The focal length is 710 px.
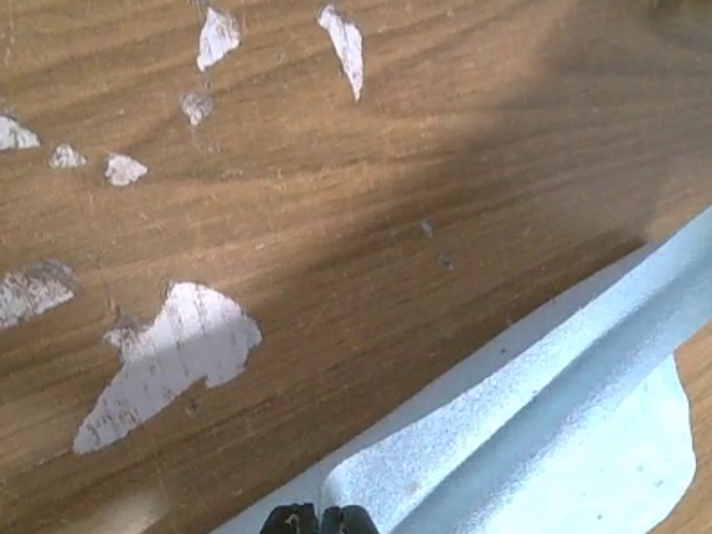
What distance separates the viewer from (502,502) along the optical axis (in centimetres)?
12.4

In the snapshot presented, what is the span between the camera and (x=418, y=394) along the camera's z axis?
0.139 metres

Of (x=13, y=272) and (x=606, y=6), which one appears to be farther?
(x=606, y=6)

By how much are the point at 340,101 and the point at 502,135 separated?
38 millimetres

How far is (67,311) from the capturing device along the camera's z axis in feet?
0.331

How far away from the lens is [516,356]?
0.405 feet

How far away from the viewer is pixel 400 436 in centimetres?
10.8

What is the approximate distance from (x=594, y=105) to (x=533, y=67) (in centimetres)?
2.0

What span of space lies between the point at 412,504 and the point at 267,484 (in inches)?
1.04

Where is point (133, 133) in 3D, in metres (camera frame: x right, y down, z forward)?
(-0.033, -0.020, 0.104)

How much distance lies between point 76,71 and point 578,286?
11.3cm

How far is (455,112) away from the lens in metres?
0.138

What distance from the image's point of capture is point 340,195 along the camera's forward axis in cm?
12.5

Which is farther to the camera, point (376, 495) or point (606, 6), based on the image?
point (606, 6)

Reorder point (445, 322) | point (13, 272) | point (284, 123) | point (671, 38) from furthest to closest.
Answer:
point (671, 38) → point (445, 322) → point (284, 123) → point (13, 272)

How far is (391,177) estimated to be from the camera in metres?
0.131

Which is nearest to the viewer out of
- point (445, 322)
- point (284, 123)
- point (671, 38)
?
point (284, 123)

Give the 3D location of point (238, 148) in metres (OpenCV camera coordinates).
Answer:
(-0.019, -0.019, 0.114)

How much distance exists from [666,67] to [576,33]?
3.2 cm

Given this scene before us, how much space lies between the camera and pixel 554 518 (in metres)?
0.157

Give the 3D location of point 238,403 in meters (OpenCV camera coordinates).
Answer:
(-0.020, 0.023, 0.118)
